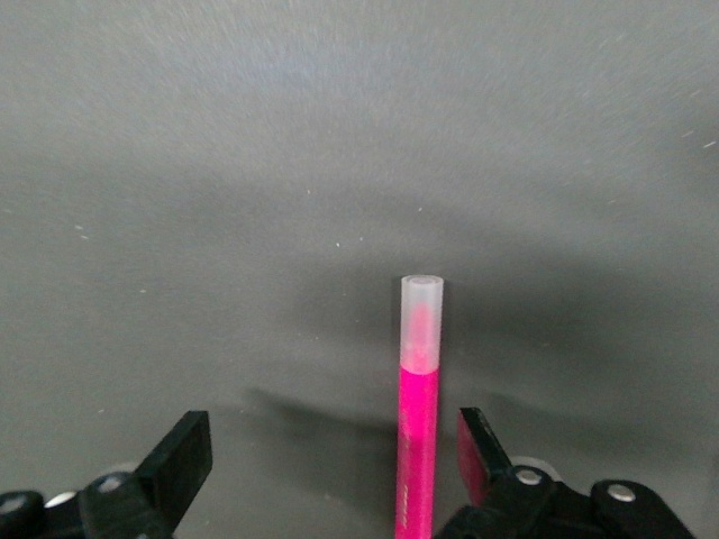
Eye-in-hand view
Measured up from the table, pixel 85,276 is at 0.0 cm.
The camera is 16.0 cm above the table.
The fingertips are 1.8 cm off the table.
